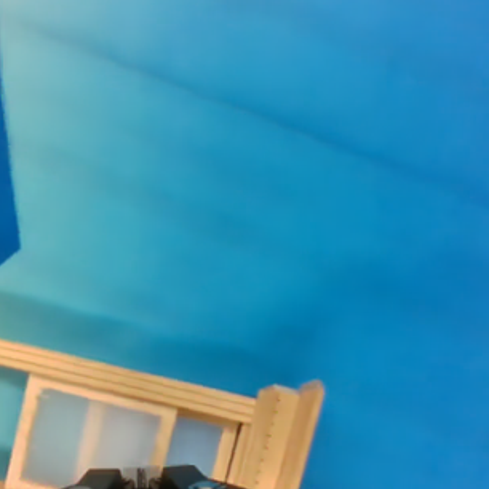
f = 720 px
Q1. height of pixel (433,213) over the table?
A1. Its height is 0.000 m.

